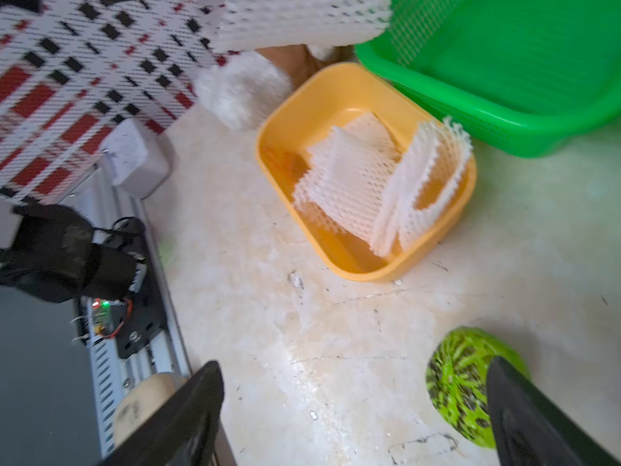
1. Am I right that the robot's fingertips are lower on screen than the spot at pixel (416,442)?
No.
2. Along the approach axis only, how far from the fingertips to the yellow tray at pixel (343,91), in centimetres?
Along where the gripper points, the separation between its tips and the yellow tray at pixel (343,91) is 35.4 centimetres.
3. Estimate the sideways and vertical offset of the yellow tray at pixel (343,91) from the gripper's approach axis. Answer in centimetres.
The in-plane displacement from the gripper axis to the yellow tray at pixel (343,91) amounts to 0.9 centimetres left and 4.7 centimetres up.
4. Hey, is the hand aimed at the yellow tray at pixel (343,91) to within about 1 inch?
no
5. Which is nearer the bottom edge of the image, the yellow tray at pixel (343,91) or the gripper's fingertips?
The gripper's fingertips are closer to the bottom edge than the yellow tray at pixel (343,91).
